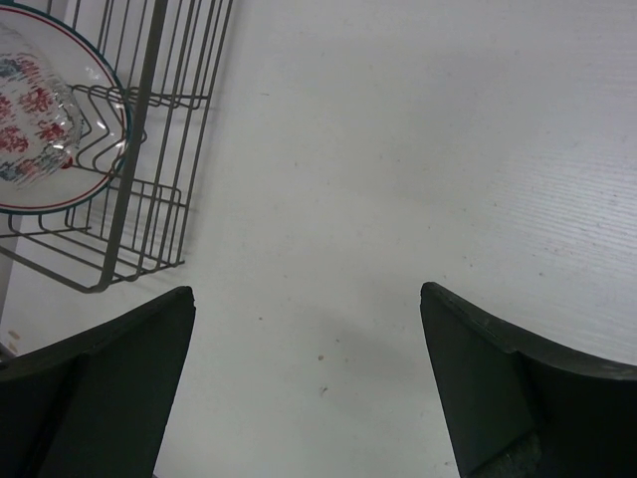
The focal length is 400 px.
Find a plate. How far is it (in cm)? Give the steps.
Location: (61, 188)
Edges: (65, 26), (65, 208)
Apparent span = 208 - 26 = 182 px
True span: about 18.5 cm
Distance = focal length * true span / apparent span = 400 * 18.5 / 182 = 40.7 cm
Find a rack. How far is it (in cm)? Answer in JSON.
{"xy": [175, 67], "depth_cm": 43.6}
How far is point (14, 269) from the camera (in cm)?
58.0
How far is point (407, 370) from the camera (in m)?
0.301
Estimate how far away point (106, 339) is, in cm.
9.3
